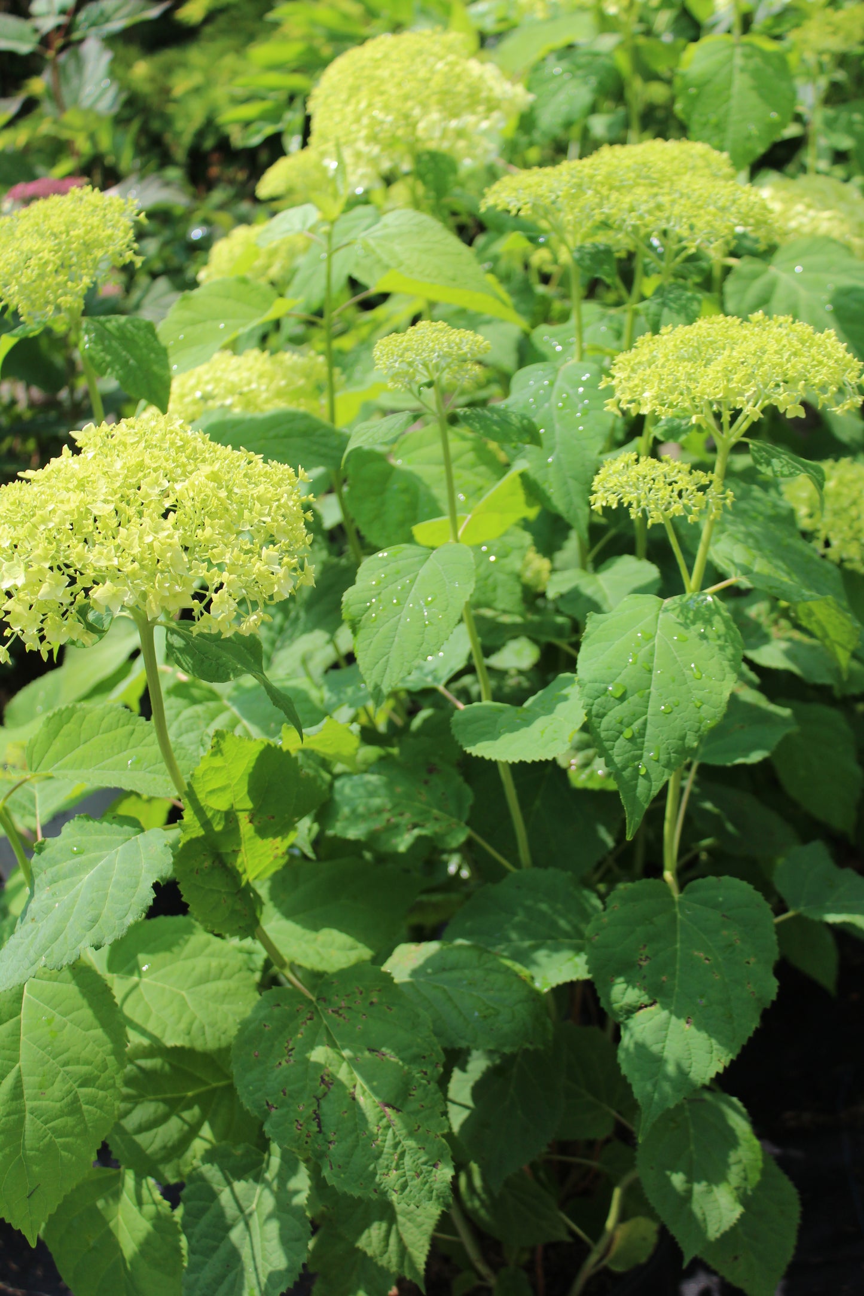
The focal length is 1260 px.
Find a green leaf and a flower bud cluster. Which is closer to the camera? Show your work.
Green leaf: at (681, 981), depth ≈ 60.2 cm
Flower bud cluster: at (250, 384), depth ≈ 77.9 cm
Comparison: 60.2 < 77.9
Closer: green leaf
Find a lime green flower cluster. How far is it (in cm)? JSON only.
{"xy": [641, 199], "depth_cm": 66.8}
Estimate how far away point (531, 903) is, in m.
0.674
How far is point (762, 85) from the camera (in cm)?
88.6
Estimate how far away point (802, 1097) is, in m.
0.931
